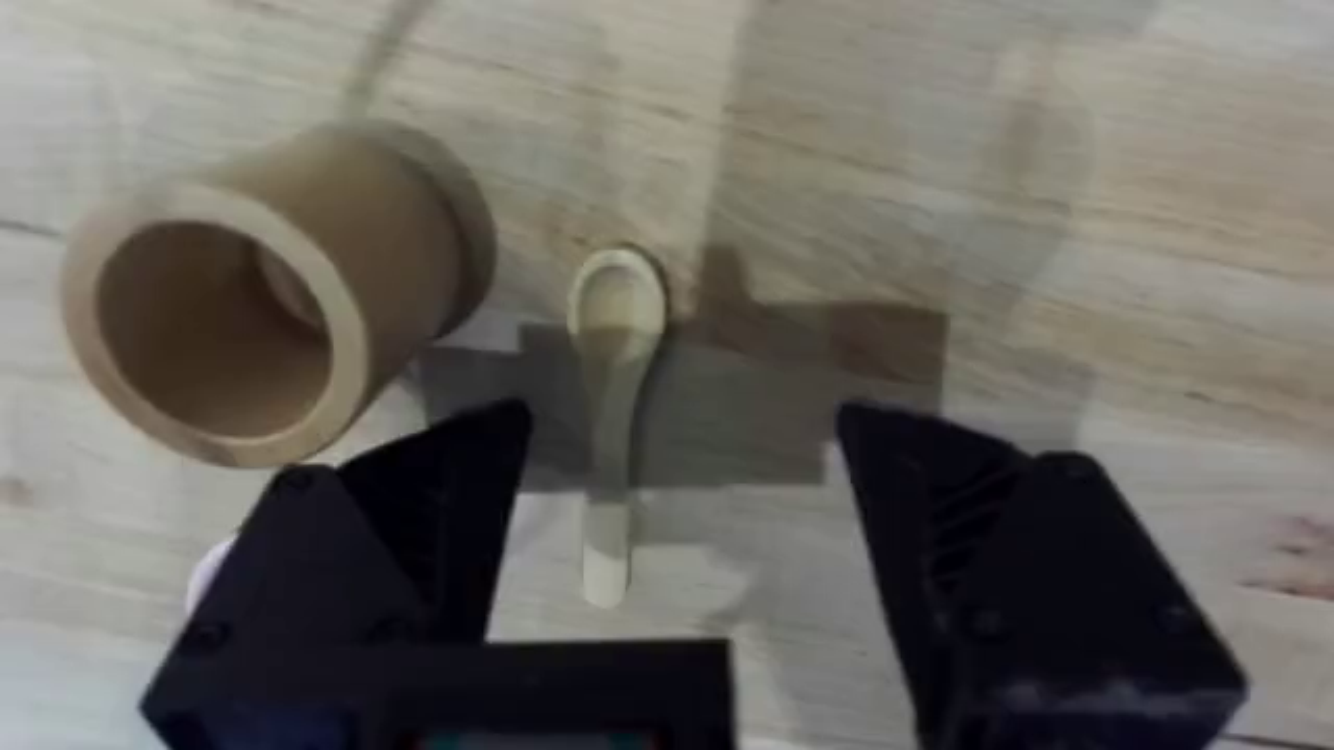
**Question:** The cup at 249,292: how wide (centimeters)?
**Answer:** 5.5 cm

**Question:** At what distance from the camera does the cup at 249,292 appear (centimeters)?
**Answer:** 17.9 cm

**Question:** Report the depth value at the spoon at 611,386. Answer in centimeters.
**Answer:** 20.4 cm

